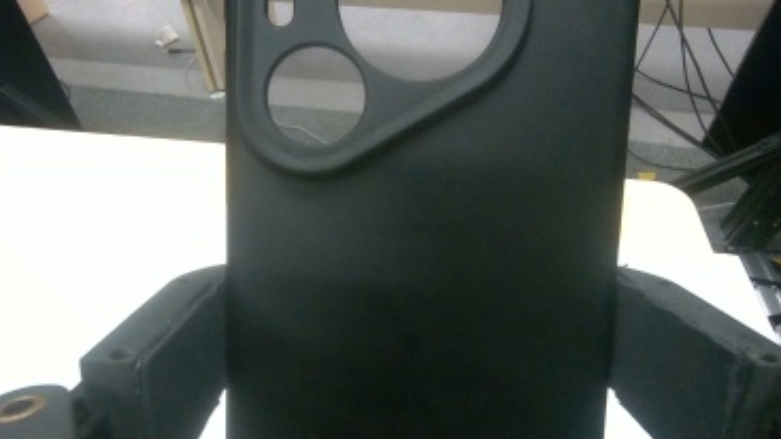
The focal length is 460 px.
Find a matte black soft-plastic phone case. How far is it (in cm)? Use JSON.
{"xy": [422, 235], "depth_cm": 7.8}
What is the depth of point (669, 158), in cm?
143.6
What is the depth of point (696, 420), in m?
0.068
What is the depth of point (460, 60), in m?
1.900
